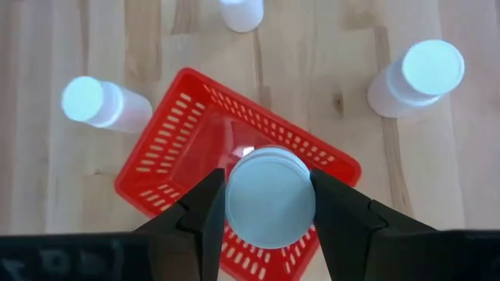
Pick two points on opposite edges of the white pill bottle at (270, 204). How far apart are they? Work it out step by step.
Actual size ≈ 3.9 cm
Edges: (270, 147), (270, 248)
Size in pixels = 248 - 147 = 101 px
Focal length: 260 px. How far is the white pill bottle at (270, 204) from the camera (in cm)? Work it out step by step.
Depth = focal length * actual size / size in pixels = 260 * 3.9 / 101 = 10.0 cm
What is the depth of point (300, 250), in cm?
18.2
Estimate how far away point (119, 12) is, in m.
0.277
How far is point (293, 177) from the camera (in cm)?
9.3
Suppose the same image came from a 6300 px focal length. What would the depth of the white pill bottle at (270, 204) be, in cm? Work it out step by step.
Depth = focal length * actual size / size in pixels = 6300 * 3.9 / 101 = 243.3 cm
